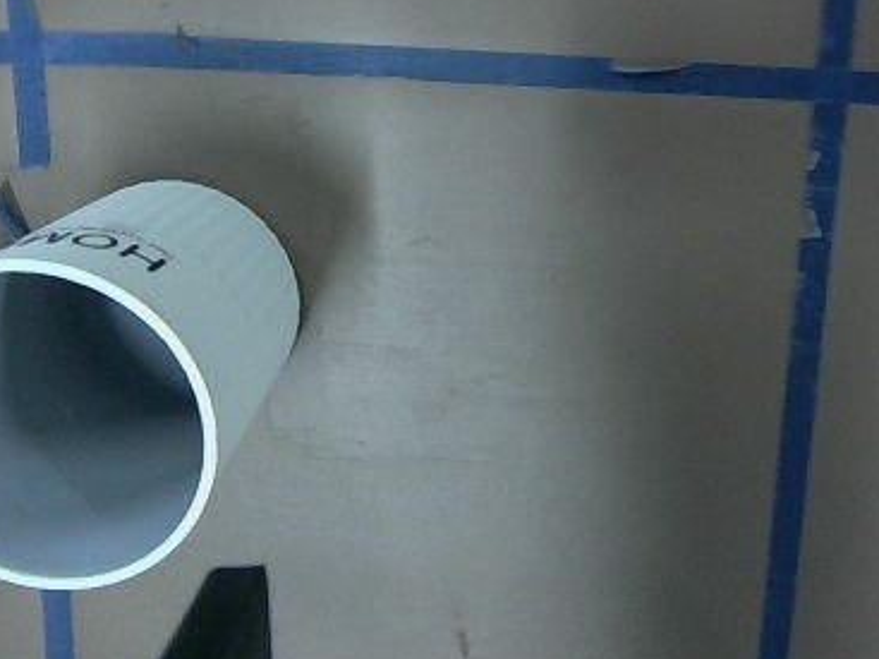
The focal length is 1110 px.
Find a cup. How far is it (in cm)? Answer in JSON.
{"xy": [75, 384], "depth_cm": 33.6}
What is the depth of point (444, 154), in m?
0.334
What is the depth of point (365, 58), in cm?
32.8
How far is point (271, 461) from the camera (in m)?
0.360
